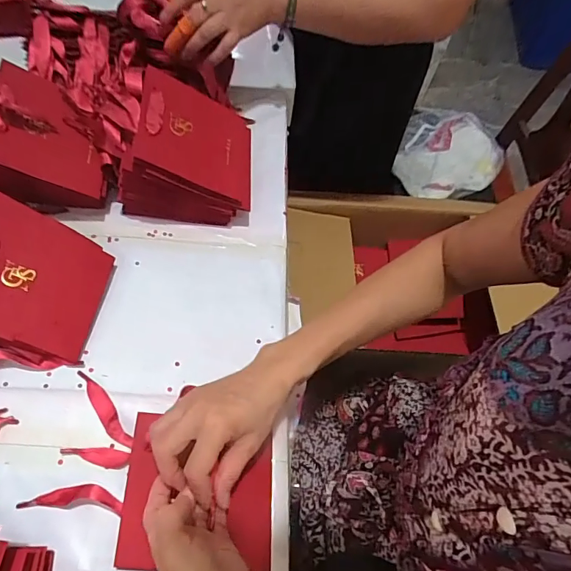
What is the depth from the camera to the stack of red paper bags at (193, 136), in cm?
54.8
